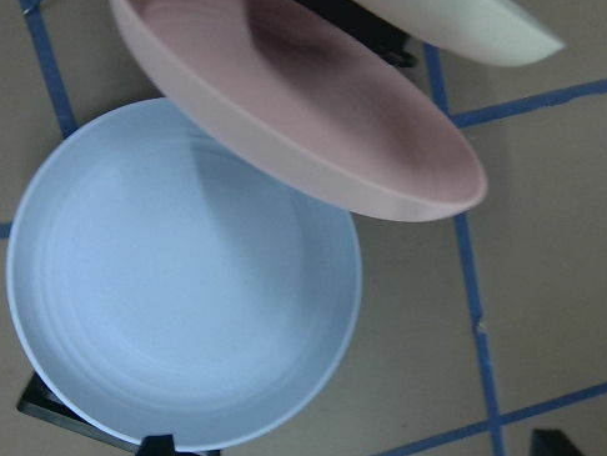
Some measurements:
What is the distance between the camera and point (x=301, y=20)? I need it in millimetres.
336mm

Point (x=588, y=329) vs point (x=179, y=215): is the first one farther from the camera?
Yes

Quick one: depth of point (x=160, y=86)? I need it in millimetres.
211mm

What's the z-distance of point (x=315, y=442) from the camera? I need it in millimetres.
433mm

Compute the depth of point (x=555, y=362) in camera coordinates. I need it in millimetres.
459mm

Tell me the distance between point (x=179, y=215) and point (x=301, y=20). I need it in millimetres.
138mm

Is point (x=389, y=427) more than 200mm from where the picture was taken?
Yes

